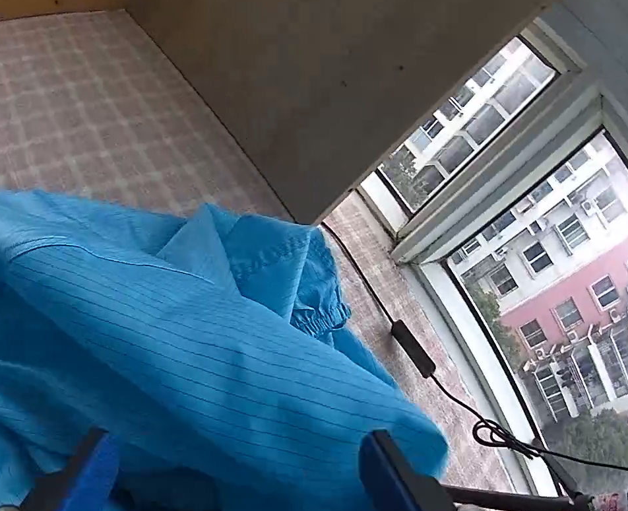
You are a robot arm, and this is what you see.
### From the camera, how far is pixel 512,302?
Estimated at 43.7 cm.

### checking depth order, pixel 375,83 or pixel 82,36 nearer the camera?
Pixel 375,83 sits closer.

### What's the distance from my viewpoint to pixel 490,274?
Approximately 44.9 cm.

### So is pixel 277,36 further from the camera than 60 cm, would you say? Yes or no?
no

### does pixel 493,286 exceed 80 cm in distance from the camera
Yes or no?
no

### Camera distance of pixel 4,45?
It's roughly 35.1 cm from the lens.

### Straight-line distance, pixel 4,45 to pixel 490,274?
Estimated: 65.4 cm.

